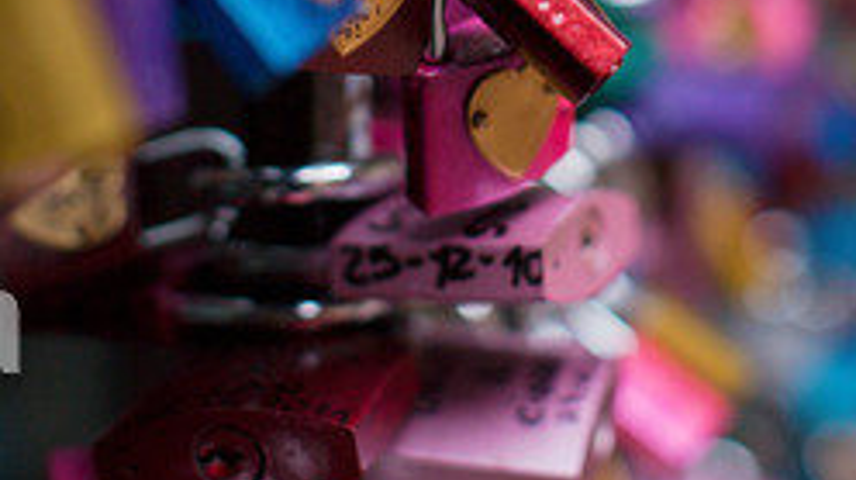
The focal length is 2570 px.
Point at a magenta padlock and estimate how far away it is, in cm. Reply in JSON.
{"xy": [488, 250], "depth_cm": 36.0}
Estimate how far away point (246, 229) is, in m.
0.38
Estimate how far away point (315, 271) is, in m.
0.37
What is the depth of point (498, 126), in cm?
34.7
